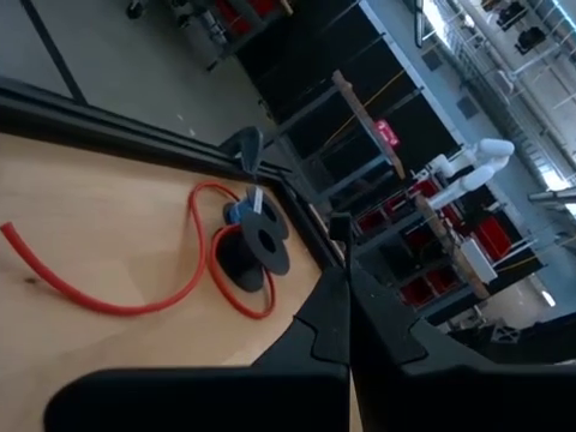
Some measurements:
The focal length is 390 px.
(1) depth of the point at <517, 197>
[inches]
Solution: 151.0 inches
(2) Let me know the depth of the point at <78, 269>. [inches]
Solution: 8.1 inches
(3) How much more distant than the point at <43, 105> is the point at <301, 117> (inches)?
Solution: 97.5 inches
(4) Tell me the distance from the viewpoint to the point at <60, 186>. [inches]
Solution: 9.1 inches
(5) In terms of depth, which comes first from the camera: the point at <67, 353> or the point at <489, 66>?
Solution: The point at <67, 353>
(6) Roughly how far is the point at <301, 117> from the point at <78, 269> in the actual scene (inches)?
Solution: 102.6 inches
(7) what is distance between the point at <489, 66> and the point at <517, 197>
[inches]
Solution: 53.4 inches
